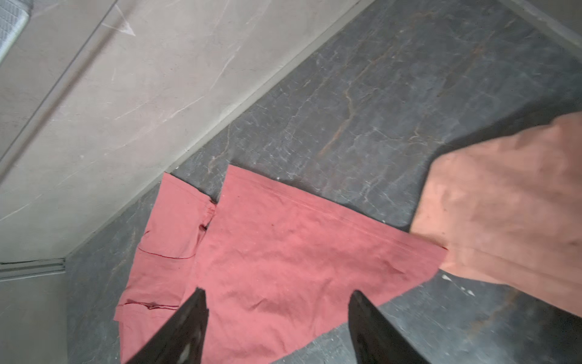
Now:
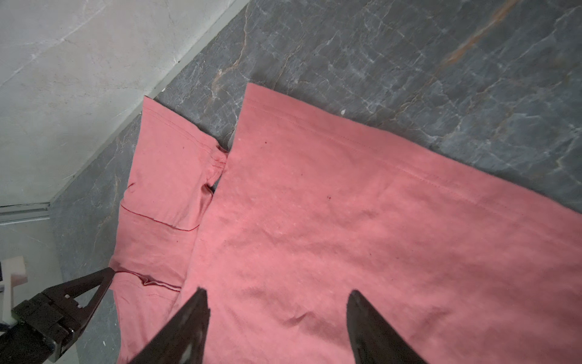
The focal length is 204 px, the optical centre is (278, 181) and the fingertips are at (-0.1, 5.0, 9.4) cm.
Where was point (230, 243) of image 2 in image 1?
[216, 262]
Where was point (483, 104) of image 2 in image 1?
[335, 173]
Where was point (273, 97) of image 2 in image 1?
[242, 172]
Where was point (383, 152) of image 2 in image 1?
[295, 197]
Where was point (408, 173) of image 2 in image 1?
[307, 207]
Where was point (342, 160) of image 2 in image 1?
[278, 203]
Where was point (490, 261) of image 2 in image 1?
[347, 249]
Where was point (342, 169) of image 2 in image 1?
[278, 208]
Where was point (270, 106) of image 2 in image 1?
[241, 176]
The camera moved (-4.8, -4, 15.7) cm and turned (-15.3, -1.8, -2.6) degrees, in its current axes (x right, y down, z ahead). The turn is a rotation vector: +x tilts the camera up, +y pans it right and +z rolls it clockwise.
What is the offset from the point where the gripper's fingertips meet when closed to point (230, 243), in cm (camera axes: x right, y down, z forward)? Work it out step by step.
Match in image 1: (216, 262)
Lens distortion: small, but non-square pixels can throw off triangulation
Estimated depth: about 25.0 cm
Right of the camera: about -5.9 cm
Down from the camera: about 7.1 cm
From the fingertips = (right, down, depth) - fingertips = (-5.9, 7.1, 25.0) - (-0.1, 5.0, 9.4) = (-5.8, 2.1, 15.6) cm
Between the fingers? no
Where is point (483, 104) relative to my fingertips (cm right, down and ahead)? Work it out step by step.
Match in image 1: (335, 173)
Lens distortion: small
Without the rotation = (335, 173) rotated by (15.3, 1.8, 2.6) degrees = (346, 119)
Shift in x = 346 - 483 = -137 px
Pixels from centre = 346 - 278 = 68 px
Depth = (focal length * move right - pixels from centre * move ahead) / shift = (204 * (-4.8) - 68 * 15.7) / (-137) = (-979.2 - 1067.6) / (-137) = -2046.8 / (-137) = 14.9 cm
Right of the camera: about 15.0 cm
Down from the camera: about -5.4 cm
From the fingertips = (right, down, depth) - fingertips = (15.0, -5.4, 14.9) - (-0.1, 5.0, 9.4) = (15.1, -10.4, 5.5) cm
Between the fingers? no
